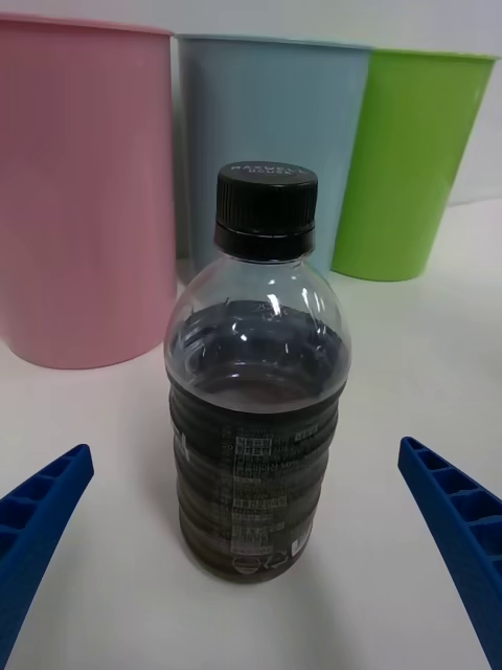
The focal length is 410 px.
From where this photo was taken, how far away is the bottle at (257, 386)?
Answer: 126 mm
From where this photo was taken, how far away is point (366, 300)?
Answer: 438 mm
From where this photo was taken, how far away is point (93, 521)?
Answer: 216 mm
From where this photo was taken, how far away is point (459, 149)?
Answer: 409 mm
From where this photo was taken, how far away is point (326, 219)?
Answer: 367 mm
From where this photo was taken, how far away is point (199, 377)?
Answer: 131 mm
